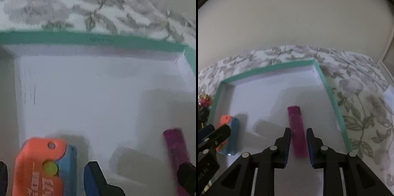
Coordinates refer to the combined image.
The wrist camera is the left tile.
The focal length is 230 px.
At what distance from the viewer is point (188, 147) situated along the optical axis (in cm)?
20.8

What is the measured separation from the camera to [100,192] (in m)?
0.091

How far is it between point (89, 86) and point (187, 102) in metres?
0.116

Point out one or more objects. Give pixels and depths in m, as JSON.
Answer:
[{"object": "teal-rimmed box", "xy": [83, 39], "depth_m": 0.205}, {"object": "orange-and-blue toy knife", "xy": [43, 194], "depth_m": 0.121}]

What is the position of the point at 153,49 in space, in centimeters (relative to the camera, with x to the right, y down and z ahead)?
(6.4, -5.3, 24.2)

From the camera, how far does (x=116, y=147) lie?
0.591 ft

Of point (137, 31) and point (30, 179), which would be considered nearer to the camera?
point (30, 179)

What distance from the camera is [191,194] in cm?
14.4

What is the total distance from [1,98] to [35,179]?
7.6cm

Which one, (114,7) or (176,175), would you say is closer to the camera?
(176,175)

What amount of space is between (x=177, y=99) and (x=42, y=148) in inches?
6.35

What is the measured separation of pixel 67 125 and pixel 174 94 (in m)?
0.128

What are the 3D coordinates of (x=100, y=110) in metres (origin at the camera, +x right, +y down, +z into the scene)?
(0.002, 0.011, 0.193)

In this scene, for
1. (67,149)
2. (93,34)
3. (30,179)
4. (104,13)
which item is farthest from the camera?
(104,13)

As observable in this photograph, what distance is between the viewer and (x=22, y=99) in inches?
6.80

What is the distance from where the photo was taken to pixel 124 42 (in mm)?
224

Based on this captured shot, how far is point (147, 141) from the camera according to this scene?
194 mm

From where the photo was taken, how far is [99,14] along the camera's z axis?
0.274 m
